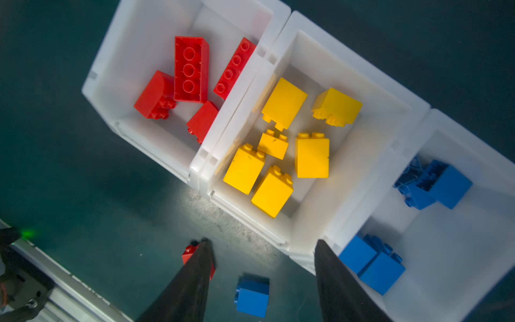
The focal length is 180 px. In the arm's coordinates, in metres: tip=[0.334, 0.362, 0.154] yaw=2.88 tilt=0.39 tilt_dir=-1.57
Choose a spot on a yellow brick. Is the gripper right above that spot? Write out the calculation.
Yellow brick: pixel (274, 190)
Spot straight below the gripper: (265, 190)
Gap right in the image: about 0.010 m
Gap up in the image: about 0.000 m
Image right, in the arm's axes = (cos(yaw), sin(yaw)) = (cos(2.88), sin(2.88)) = (-0.966, 0.259)
Image up, in the arm's axes = (-sin(yaw), cos(yaw)) = (-0.259, -0.966)
Move = gap right * image right + gap up * image up = 0.010 * (-0.966, 0.259) + 0.000 * (-0.259, -0.966) = (-0.010, 0.003) m
Target = tip + move = (0.334, 0.362) + (-0.010, 0.003) = (0.324, 0.365) m
Distance to move = sqrt((-0.010)^2 + 0.003^2) = 0.010 m
Lined up (within 0.02 m)? 0.010 < 0.02, so yes
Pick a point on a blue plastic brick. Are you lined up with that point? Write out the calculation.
Blue plastic brick: pixel (251, 299)
Spot straight below the gripper: (265, 190)
Gap right in the image: about -0.019 m
Gap up in the image: about -0.145 m
Image right, in the arm's axes = (cos(yaw), sin(yaw)) = (cos(2.88), sin(2.88)) = (-0.966, 0.259)
Image up, in the arm's axes = (-sin(yaw), cos(yaw)) = (-0.259, -0.966)
Move = gap right * image right + gap up * image up = -0.019 * (-0.966, 0.259) + (-0.145) * (-0.259, -0.966) = (0.056, 0.135) m
Target = tip + move = (0.334, 0.362) + (0.056, 0.135) = (0.390, 0.497) m
Distance to move = sqrt(0.056^2 + 0.135^2) = 0.146 m
Lined up (within 0.02 m)? 0.146 >= 0.02, so no
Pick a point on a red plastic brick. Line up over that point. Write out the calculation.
Red plastic brick: pixel (192, 47)
Spot straight below the gripper: (265, 190)
Gap right in the image: about -0.080 m
Gap up in the image: about 0.143 m
Image right, in the arm's axes = (cos(yaw), sin(yaw)) = (cos(2.88), sin(2.88)) = (-0.966, 0.259)
Image up, in the arm's axes = (-sin(yaw), cos(yaw)) = (-0.259, -0.966)
Move = gap right * image right + gap up * image up = -0.080 * (-0.966, 0.259) + 0.143 * (-0.259, -0.966) = (0.040, -0.159) m
Target = tip + move = (0.334, 0.362) + (0.040, -0.159) = (0.374, 0.203) m
Distance to move = sqrt(0.040^2 + (-0.159)^2) = 0.164 m
Lined up before the move (within 0.02 m)? 0.164 >= 0.02, so no
